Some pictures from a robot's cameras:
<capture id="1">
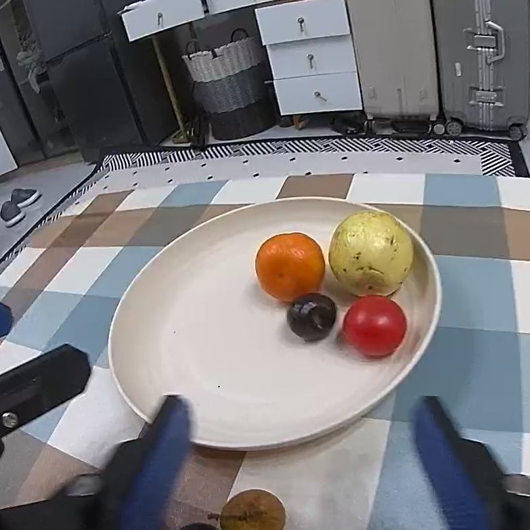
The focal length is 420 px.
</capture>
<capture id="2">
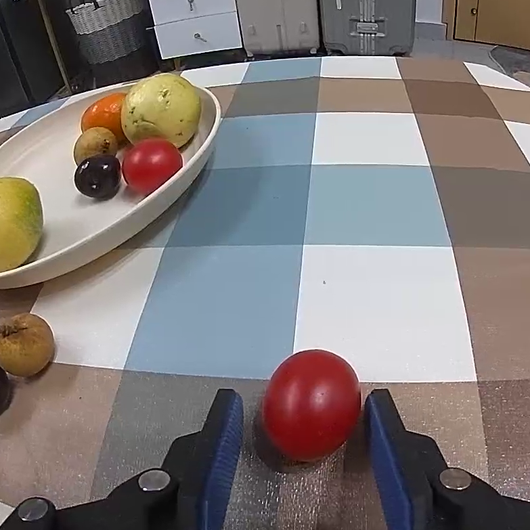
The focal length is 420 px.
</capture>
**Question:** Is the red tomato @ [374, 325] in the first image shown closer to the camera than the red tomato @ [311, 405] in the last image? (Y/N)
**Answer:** N

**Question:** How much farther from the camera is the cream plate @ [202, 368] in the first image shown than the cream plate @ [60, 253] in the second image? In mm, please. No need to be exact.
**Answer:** 94 mm

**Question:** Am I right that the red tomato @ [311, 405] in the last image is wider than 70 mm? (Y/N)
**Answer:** N

